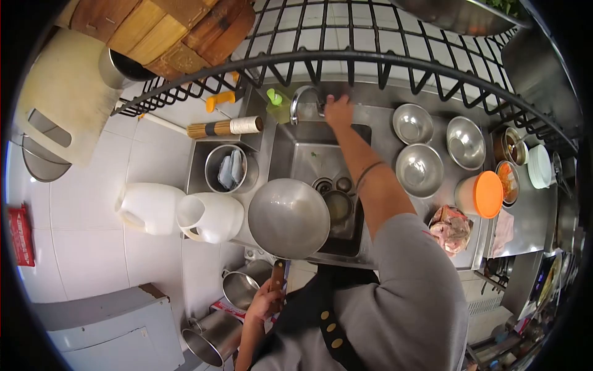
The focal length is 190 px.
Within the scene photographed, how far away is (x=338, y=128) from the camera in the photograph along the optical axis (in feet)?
1.577

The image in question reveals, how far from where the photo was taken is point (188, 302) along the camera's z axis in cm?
72.6

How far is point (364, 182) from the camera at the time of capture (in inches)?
15.34

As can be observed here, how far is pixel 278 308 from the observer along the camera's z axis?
450 millimetres

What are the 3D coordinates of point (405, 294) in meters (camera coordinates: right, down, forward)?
(0.112, 0.118, 0.154)

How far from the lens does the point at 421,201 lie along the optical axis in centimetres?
55.8

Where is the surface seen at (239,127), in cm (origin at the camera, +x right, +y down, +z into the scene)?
(-17.6, -16.2, 51.8)

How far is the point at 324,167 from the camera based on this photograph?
0.908m

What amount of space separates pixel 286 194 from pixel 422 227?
0.525 metres

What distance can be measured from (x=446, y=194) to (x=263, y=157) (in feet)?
2.254

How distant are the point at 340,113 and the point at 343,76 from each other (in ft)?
0.475

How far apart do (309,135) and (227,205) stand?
0.537m

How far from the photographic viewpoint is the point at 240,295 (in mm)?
1004

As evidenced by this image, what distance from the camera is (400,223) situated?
25.6 centimetres

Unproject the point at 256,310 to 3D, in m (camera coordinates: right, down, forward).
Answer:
(-0.116, 0.339, 0.414)

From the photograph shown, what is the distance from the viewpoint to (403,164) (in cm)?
55.6

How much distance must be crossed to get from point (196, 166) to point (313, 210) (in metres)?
0.456

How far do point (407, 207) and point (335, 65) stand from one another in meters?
0.500
